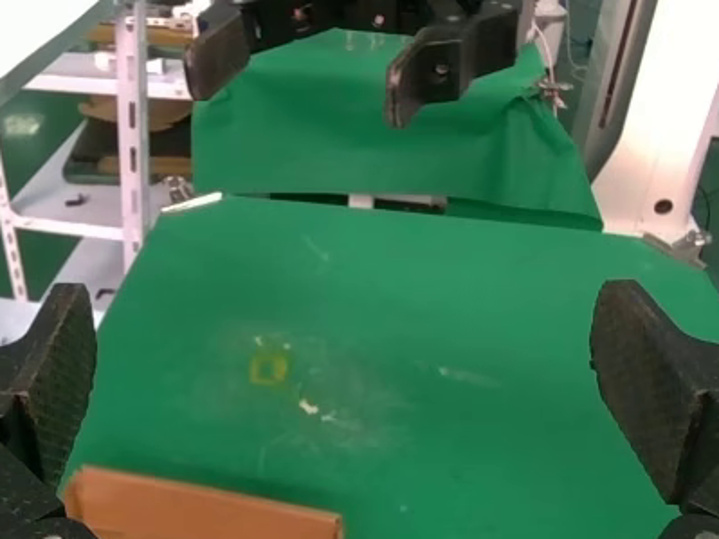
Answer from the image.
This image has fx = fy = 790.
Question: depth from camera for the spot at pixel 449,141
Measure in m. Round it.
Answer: 1.30 metres.

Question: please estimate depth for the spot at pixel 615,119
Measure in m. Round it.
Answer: 1.84 metres.

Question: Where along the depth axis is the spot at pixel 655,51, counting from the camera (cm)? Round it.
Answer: 175 centimetres.

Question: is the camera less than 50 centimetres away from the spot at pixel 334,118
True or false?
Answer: False.

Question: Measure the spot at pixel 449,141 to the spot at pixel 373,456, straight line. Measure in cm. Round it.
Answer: 79 centimetres.

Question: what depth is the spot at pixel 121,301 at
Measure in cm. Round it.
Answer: 72 centimetres.

